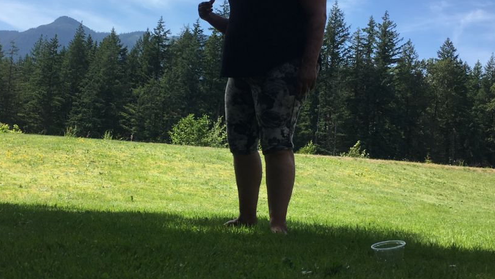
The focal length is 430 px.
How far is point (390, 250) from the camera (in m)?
2.395
